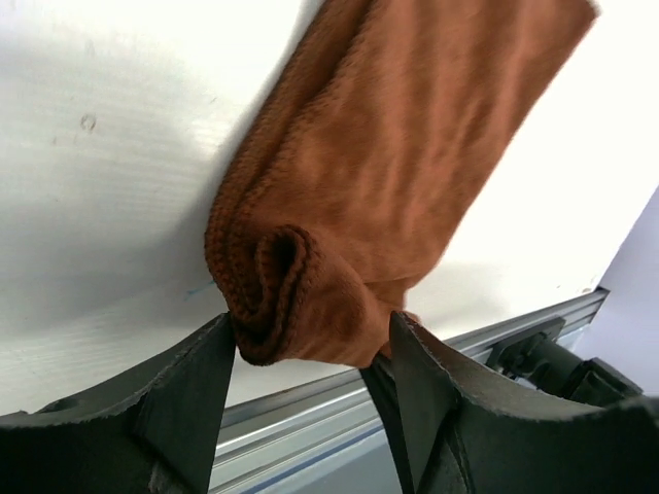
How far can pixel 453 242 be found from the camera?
0.949 ft

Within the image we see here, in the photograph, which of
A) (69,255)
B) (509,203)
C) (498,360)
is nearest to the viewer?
(69,255)

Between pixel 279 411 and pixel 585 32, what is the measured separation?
11.64 inches

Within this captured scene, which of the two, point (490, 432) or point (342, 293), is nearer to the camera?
point (490, 432)

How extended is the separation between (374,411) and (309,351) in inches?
7.67

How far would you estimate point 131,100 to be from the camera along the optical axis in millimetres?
124

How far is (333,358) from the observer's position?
189 millimetres

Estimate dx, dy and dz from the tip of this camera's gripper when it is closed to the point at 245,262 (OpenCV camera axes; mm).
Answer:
(-28, -19, 10)

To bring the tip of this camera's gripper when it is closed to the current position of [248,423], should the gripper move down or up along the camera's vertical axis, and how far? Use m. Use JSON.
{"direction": "down", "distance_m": 0.083}

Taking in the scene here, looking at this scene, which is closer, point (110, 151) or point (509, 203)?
point (110, 151)

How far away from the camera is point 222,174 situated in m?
0.155

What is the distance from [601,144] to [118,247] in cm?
41.7

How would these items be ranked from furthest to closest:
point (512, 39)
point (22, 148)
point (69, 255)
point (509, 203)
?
point (509, 203)
point (512, 39)
point (69, 255)
point (22, 148)

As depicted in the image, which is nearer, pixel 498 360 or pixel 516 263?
pixel 516 263

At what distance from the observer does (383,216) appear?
0.202 meters

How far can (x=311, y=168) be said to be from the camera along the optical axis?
162 mm

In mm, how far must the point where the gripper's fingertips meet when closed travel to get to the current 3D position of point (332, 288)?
16

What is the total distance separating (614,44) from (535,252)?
189 millimetres

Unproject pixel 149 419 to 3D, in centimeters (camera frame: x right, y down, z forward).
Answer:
(-3.5, 3.2, 7.5)

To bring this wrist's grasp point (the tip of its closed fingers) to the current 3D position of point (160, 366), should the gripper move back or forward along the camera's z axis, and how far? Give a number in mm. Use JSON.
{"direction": "back", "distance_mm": 55}

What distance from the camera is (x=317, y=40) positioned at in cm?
14.7

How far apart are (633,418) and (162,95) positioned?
140 mm

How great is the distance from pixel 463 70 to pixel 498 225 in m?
0.165

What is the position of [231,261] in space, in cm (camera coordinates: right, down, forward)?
(-4.1, 0.5, 15.7)

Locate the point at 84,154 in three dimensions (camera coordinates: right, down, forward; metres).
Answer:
(-0.078, -0.030, 0.123)

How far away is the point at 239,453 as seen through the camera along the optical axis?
249 millimetres

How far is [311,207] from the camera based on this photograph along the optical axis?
0.172 metres
